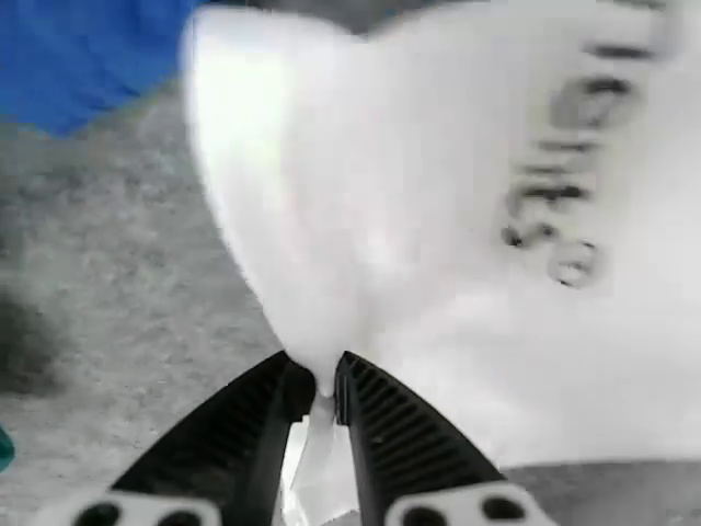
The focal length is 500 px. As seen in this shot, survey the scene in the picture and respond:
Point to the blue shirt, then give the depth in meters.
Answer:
(87, 54), 0.079 meters

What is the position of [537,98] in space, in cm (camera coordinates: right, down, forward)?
(3.8, -3.1, 9.5)

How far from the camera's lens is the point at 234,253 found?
119 mm

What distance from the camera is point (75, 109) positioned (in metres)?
0.08

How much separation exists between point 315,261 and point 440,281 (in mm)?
32

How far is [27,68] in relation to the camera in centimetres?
7.9

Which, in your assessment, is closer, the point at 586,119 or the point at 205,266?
the point at 586,119

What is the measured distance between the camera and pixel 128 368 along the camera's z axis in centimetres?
15.0

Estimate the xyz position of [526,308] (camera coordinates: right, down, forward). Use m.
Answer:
(0.049, 0.013, 0.131)

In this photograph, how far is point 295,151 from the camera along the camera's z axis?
0.10 meters

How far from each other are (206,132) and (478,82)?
0.174ft

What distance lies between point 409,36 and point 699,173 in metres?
0.07

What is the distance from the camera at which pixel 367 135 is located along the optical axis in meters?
0.10

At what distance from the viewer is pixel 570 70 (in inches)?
3.67

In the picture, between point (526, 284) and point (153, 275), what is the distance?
0.09 meters

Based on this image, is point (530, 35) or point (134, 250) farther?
point (134, 250)

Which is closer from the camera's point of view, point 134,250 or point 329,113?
point 329,113

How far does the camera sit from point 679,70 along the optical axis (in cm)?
9.4
